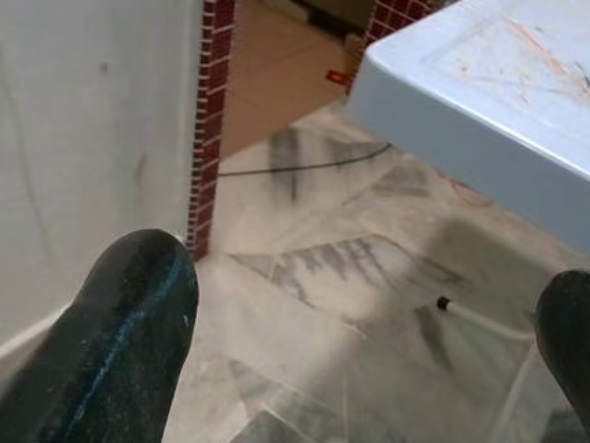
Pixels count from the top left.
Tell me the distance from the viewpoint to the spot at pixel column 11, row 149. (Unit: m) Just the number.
0.696
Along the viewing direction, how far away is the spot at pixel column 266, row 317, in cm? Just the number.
106.5
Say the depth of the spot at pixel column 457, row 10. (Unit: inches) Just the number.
15.9
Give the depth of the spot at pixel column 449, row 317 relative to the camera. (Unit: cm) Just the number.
114.1
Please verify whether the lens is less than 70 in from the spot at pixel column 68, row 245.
Yes
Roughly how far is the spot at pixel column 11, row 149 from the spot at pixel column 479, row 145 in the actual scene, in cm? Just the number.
59.3
